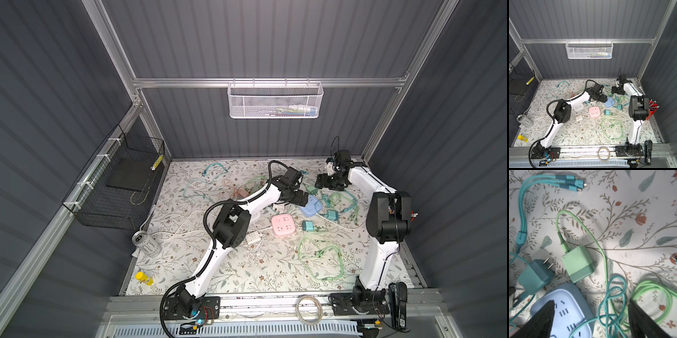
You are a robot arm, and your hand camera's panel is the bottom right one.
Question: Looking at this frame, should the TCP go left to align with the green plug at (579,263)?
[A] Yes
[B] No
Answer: A

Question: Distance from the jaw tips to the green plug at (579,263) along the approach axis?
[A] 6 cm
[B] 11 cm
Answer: A

